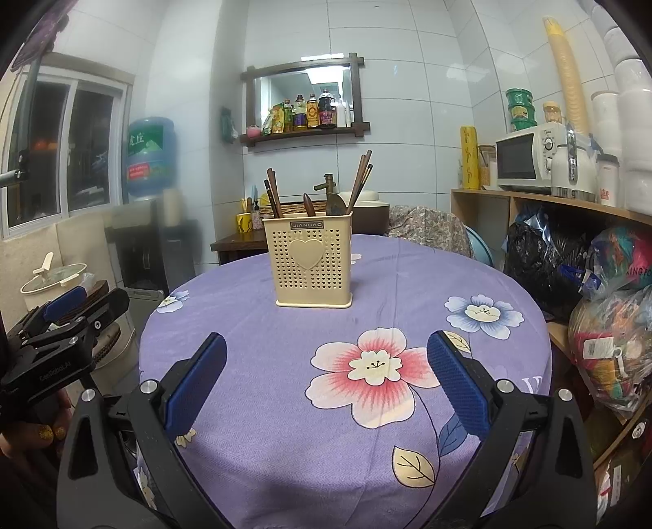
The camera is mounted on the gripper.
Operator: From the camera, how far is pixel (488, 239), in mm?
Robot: around 1241 millimeters
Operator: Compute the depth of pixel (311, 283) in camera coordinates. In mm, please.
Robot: around 413 millimeters
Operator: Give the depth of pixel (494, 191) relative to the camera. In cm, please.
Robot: around 87.2 centimeters
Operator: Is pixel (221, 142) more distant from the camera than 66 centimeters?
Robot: yes
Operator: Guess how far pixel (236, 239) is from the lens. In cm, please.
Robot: around 114.9 centimeters
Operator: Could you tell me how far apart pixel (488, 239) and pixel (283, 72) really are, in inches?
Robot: around 63.5 inches
